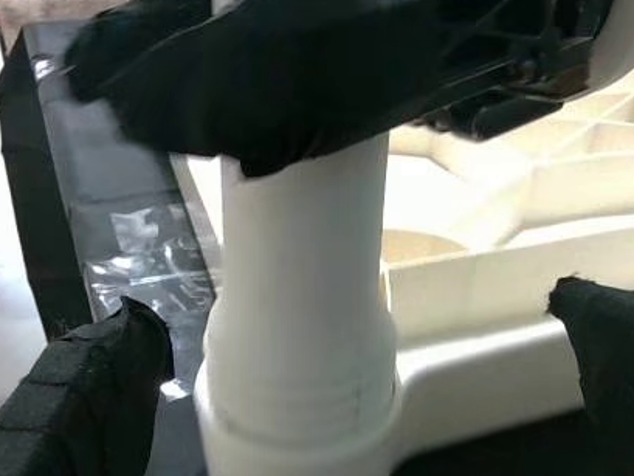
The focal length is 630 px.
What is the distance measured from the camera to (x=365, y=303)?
0.150 m

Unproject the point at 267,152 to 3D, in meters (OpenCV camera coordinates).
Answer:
(-0.007, -0.012, 0.086)

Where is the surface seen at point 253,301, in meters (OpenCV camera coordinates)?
(-0.015, 0.015, 0.146)

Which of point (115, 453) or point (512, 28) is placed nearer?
point (115, 453)

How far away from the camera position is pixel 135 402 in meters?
0.088

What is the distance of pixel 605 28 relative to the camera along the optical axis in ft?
0.420

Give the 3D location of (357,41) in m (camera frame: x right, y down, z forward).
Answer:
(0.005, -0.025, 0.081)

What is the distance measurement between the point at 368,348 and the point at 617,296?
0.075 metres

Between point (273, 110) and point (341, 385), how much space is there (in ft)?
0.296

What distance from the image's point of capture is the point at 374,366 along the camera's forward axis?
0.158 metres

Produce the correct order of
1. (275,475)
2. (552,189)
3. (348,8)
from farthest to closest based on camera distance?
(552,189) > (275,475) > (348,8)

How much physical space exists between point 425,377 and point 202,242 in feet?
0.510

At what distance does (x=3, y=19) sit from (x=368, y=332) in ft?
3.370

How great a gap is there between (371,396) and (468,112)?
0.257 ft

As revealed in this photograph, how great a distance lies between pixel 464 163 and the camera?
1.132 feet

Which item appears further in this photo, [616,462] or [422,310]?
[422,310]

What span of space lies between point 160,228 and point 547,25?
0.248 metres

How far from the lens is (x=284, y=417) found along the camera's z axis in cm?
15.5

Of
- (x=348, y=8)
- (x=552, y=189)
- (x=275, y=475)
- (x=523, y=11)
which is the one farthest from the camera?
(x=552, y=189)

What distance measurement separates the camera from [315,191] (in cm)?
12.8

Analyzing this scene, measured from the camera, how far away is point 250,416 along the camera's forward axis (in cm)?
15.8

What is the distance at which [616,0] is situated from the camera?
4.89 inches

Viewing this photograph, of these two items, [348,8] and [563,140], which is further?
[563,140]
